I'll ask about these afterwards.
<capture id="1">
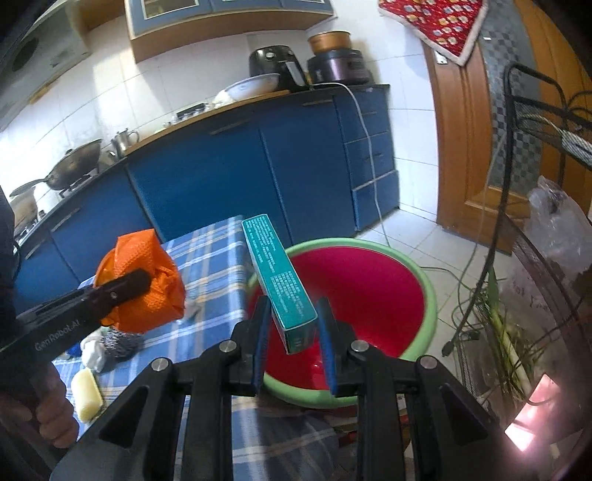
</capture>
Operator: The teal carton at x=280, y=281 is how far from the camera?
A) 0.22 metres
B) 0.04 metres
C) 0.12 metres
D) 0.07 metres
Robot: C
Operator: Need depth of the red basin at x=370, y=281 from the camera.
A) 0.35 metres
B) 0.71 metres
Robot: A
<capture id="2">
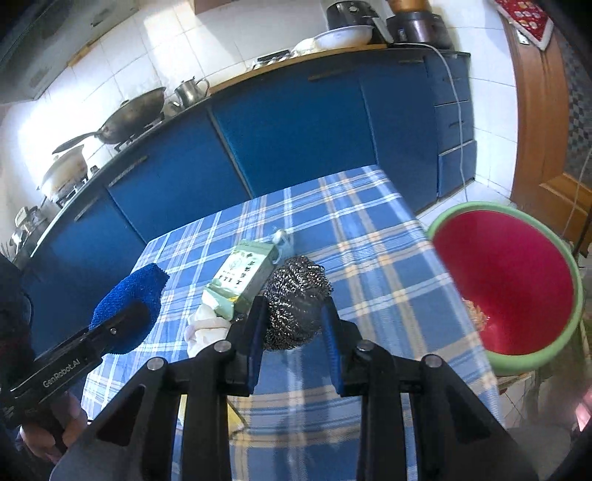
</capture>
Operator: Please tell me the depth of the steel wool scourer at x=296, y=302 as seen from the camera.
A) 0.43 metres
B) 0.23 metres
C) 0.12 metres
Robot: C
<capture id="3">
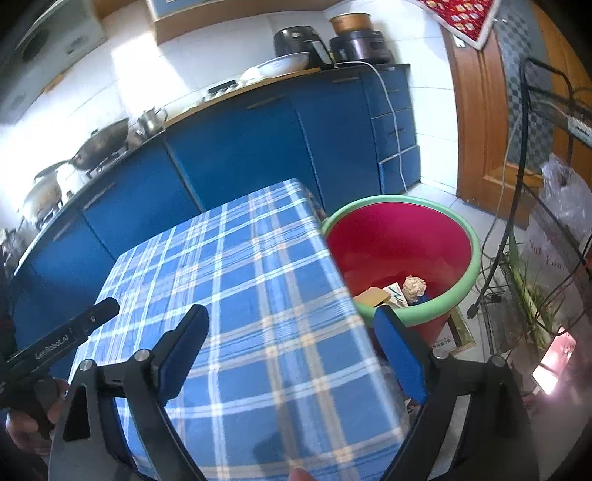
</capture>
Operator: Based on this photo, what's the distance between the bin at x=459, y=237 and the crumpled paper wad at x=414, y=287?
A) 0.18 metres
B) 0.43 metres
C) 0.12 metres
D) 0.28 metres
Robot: A
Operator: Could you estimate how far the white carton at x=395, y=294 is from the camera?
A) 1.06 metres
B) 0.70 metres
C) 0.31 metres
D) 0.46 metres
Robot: D
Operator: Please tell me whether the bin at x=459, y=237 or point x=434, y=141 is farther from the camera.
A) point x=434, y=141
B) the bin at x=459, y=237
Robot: A
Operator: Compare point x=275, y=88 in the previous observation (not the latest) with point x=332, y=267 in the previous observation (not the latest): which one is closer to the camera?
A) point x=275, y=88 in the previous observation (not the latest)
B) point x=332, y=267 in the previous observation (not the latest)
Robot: B
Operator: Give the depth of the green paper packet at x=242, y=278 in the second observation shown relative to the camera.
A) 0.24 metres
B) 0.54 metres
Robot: A
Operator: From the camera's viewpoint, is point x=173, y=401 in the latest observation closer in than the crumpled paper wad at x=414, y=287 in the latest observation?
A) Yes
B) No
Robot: A
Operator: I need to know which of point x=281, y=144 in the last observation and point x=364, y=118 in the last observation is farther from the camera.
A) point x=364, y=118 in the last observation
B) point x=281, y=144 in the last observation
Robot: A
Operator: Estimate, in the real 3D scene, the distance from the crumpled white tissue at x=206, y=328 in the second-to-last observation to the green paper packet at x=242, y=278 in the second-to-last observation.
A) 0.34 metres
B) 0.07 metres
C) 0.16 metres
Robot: B
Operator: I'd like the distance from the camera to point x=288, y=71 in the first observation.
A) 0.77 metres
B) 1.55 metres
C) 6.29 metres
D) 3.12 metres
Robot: A
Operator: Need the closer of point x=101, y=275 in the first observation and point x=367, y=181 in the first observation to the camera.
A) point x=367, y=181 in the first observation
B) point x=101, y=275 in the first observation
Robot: B
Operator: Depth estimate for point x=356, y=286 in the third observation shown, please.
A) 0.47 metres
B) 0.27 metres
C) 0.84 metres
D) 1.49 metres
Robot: A
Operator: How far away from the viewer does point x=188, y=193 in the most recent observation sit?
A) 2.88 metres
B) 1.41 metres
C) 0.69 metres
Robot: C
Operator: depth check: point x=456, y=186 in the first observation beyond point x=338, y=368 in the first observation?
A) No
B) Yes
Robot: B
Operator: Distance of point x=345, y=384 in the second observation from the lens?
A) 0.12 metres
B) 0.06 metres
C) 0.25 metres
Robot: B
